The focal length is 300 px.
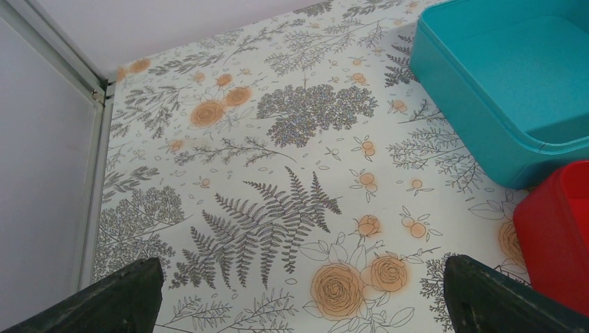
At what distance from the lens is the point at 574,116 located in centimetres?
26.9

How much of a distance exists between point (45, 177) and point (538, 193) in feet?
1.46

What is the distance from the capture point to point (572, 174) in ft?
0.65

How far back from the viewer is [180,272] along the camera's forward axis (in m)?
0.25

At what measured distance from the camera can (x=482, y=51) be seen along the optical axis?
1.070 ft

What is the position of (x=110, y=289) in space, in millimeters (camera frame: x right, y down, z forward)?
(-45, 30, 72)

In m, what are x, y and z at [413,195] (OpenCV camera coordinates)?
(0.101, 0.025, 0.256)

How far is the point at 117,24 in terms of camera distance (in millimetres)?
400

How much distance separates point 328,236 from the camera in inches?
9.80

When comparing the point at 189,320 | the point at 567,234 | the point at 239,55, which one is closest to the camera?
the point at 567,234

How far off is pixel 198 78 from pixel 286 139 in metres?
0.16

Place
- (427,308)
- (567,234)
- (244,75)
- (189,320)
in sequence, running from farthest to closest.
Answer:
(244,75) → (189,320) → (427,308) → (567,234)

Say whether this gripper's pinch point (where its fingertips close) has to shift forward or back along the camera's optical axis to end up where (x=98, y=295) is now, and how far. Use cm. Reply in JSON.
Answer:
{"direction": "back", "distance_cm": 2.7}

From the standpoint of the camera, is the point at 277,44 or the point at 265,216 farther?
the point at 277,44

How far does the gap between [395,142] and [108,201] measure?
0.29m

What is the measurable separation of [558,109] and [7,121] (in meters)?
0.53

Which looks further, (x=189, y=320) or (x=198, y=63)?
(x=198, y=63)

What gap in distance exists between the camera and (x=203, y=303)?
236 mm

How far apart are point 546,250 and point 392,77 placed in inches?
8.46

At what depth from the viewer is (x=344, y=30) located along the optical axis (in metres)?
0.39

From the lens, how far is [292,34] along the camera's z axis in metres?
0.40

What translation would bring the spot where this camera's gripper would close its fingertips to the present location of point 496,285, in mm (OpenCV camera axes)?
(45, -6, -25)

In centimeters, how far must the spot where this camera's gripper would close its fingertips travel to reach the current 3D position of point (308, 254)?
15.3

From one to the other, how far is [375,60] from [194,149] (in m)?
0.23

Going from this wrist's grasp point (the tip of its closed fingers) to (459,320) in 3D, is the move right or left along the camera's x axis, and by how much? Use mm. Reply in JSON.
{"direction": "right", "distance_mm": 45}

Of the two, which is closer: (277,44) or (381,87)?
(381,87)

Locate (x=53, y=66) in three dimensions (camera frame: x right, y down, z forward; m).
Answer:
(-0.313, -0.129, 0.385)
